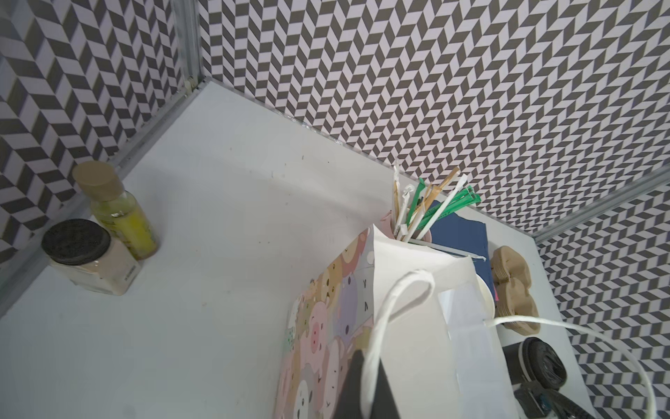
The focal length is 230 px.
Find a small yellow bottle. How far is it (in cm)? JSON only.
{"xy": [117, 211], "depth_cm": 24.9}
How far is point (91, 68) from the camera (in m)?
0.331
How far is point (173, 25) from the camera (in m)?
0.445
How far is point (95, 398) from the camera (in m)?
0.259
